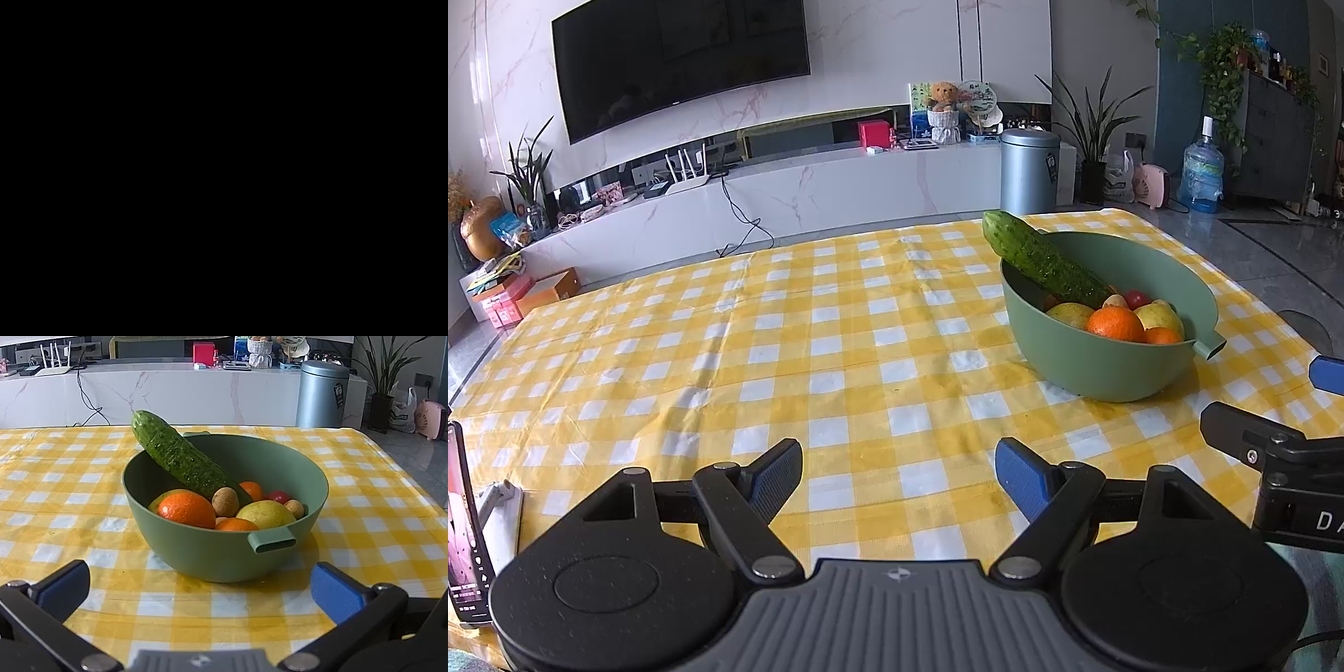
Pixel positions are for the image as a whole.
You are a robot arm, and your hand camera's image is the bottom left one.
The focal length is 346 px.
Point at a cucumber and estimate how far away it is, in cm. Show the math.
Location: (182, 459)
Endpoints: (175, 479), (199, 449)
Size in the image = √((199 − 175)² + (479 − 449)²) = 38 px
True size ≈ 3.9 cm
Distance from the camera = focal length × true size ÷ size in the image = 346 × 3.9 ÷ 38 = 35.5 cm
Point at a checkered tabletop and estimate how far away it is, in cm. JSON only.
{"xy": [23, 503], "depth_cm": 42.0}
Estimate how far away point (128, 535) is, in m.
0.369
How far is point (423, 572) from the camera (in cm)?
30.5
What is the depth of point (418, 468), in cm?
148.6
